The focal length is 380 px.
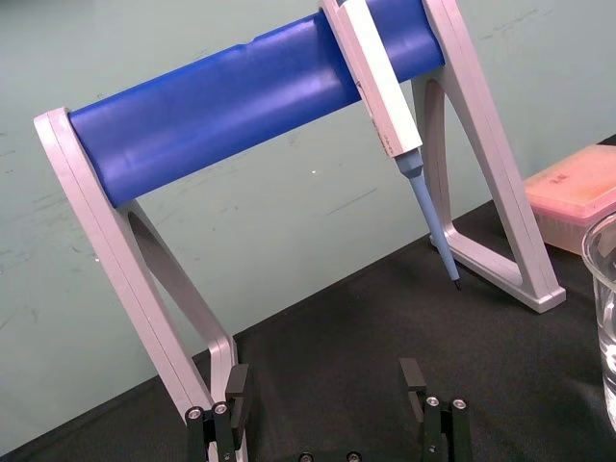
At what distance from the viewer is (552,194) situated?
0.31 meters

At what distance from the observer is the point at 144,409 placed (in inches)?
14.22

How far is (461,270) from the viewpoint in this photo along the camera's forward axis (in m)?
0.36

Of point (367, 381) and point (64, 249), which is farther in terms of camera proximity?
point (64, 249)

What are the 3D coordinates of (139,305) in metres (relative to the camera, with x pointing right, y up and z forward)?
(-0.117, -0.051, 0.259)

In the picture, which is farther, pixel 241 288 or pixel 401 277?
pixel 241 288

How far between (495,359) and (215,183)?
0.51 metres

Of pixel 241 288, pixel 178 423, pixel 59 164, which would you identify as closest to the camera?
pixel 59 164

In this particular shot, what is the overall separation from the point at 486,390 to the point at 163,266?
26.4cm

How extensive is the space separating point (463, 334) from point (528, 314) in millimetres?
51

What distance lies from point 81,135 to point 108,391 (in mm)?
640

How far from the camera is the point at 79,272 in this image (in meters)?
0.63

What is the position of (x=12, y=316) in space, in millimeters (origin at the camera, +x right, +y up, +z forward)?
(-500, -143, 634)

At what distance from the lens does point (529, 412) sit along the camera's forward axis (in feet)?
0.74

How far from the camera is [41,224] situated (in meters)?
0.59

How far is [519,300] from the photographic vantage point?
0.30 m

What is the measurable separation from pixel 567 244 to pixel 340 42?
0.804 ft

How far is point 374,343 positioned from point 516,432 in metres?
0.13

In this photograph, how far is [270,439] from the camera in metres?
0.28

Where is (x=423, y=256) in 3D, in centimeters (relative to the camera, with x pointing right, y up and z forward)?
(12.0, -2.7, 40.7)

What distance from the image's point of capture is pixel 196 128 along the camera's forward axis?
258 mm

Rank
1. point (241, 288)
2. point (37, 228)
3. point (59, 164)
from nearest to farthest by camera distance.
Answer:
point (59, 164)
point (37, 228)
point (241, 288)

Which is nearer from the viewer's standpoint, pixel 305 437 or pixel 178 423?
pixel 305 437
